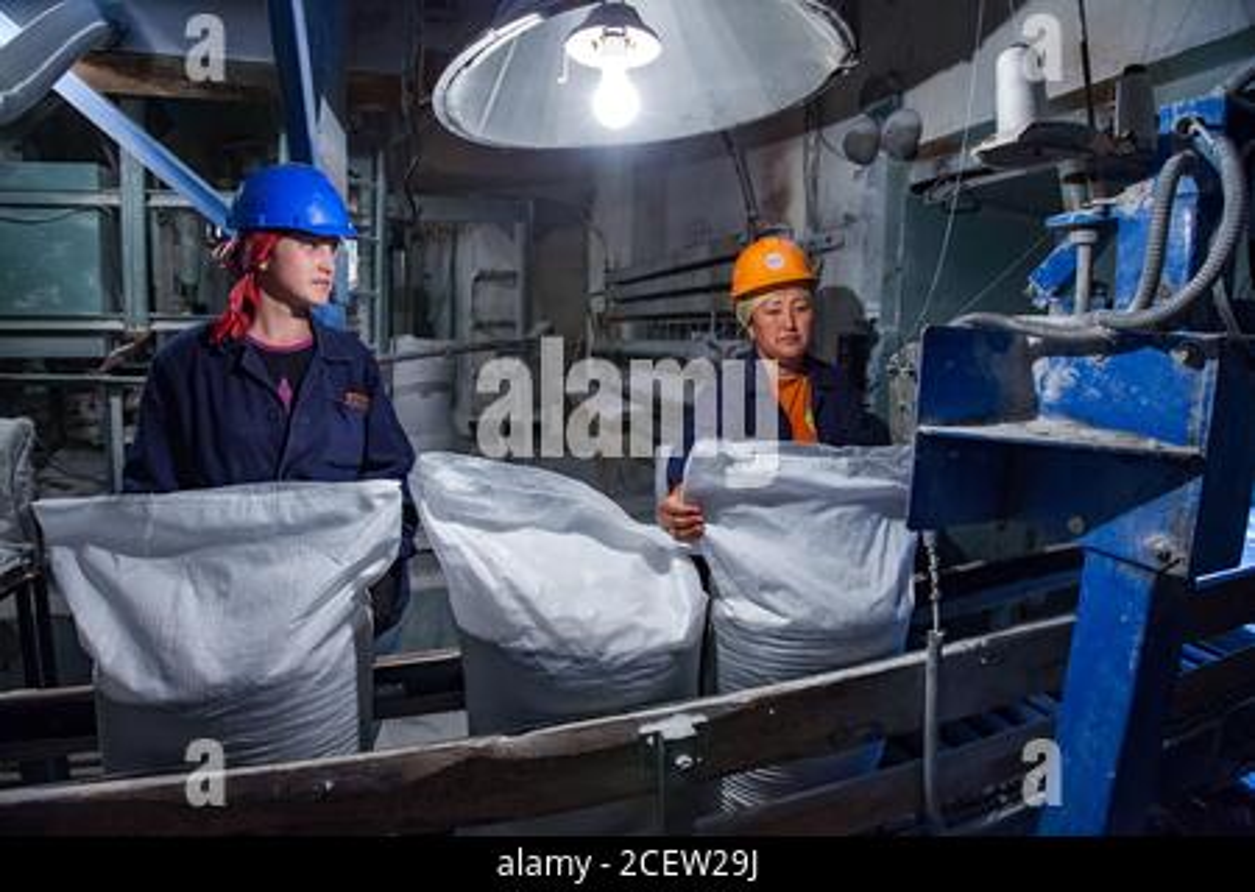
Q: For the woman in blue hard hat near (x=274, y=372) and the orange hard hat near (x=771, y=268), whose distance to the camera is larger?
A: Farther: the orange hard hat
Q: Calculate the distance from the woman in blue hard hat near (x=274, y=372) to the orange hard hat near (x=771, y=268). Use feet.
A: Just about 4.3 feet.
Q: Which one is more in the foreground, the blue hard hat near (x=291, y=202) or the point at (x=732, y=726)?
A: The point at (x=732, y=726) is nearer the lens.
Q: how far away is the point at (x=235, y=525) from the camera in this shot
Use feet.
A: 4.3 feet.
